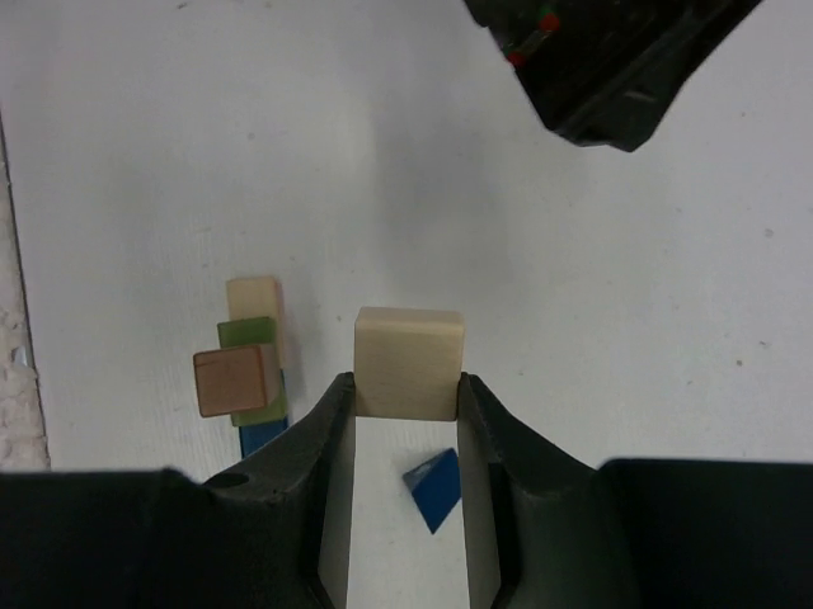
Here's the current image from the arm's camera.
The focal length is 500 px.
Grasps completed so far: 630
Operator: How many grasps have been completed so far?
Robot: So far, 630 grasps have been completed.
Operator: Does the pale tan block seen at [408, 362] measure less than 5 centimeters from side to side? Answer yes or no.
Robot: yes
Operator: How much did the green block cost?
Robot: Can't tell from the photo.
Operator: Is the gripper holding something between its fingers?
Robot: Yes, it is.
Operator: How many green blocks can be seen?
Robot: One.
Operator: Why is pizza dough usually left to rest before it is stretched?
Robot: Resting relaxes the gluten, so the dough stretches without springing back.
